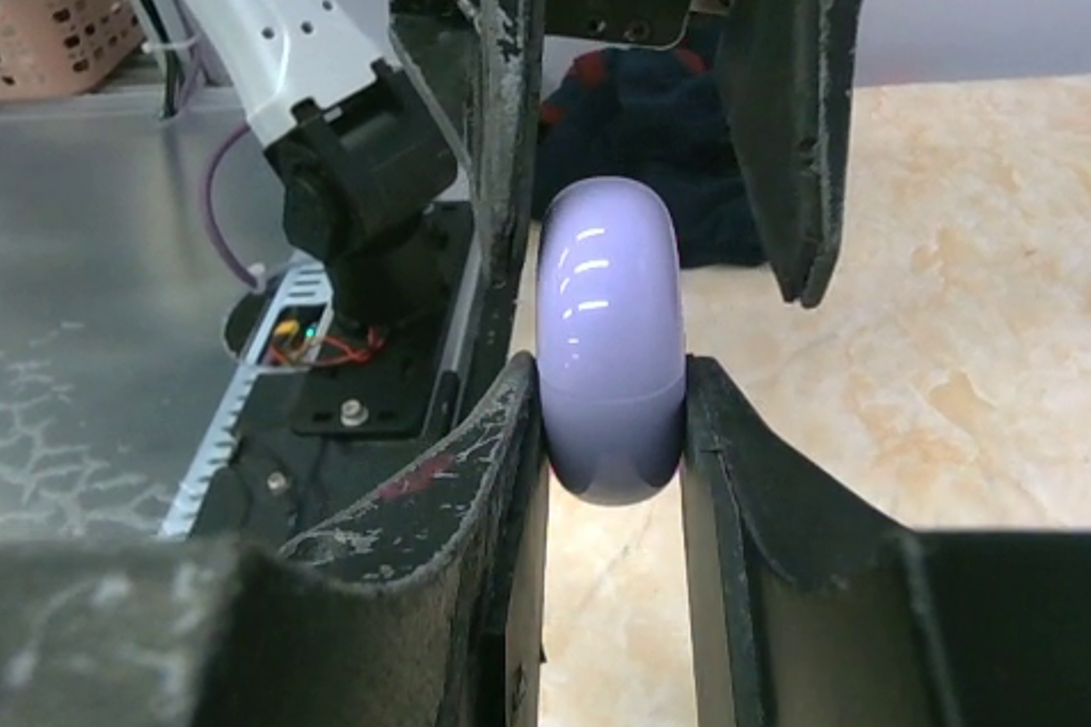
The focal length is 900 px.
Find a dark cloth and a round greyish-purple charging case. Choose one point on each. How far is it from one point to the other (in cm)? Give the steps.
Dark cloth: at (634, 113), depth ≈ 57.4 cm
Round greyish-purple charging case: at (609, 302), depth ≈ 11.8 cm
Difference across the image ≈ 9.6 cm
Depth difference = 57.4 − 11.8 = 45.6 cm
Straight-line distance = √(difference across the image² + depth difference²) = √(9.6² + 45.6²) = 46.6 cm
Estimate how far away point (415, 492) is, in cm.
8.9
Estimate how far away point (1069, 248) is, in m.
0.55
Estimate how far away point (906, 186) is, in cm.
60.8
